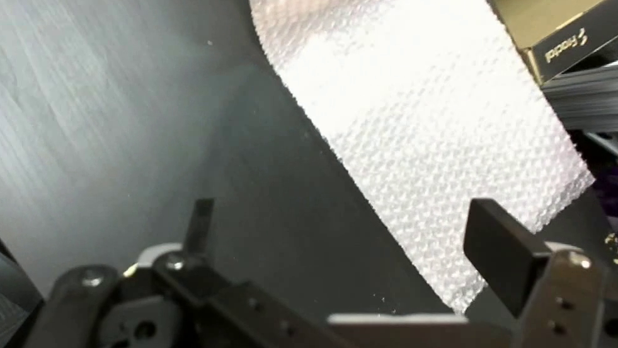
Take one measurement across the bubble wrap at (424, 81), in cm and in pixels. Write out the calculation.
Real size ≈ 20.6 cm
Endpoints: (324, 138), (508, 34)
Apparent size = √((508 - 324)² + (138 - 34)²) = 211 px
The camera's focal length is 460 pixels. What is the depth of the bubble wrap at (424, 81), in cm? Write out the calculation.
Depth = focal length · real size / apparent size = 460 · 20.6 / 211 = 44.9 cm
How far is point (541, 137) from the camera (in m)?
0.453
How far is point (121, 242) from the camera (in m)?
0.398
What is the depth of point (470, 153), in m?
0.443
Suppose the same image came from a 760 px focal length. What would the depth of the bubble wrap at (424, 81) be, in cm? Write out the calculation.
Depth = focal length · real size / apparent size = 760 · 20.6 / 211 = 74.2 cm
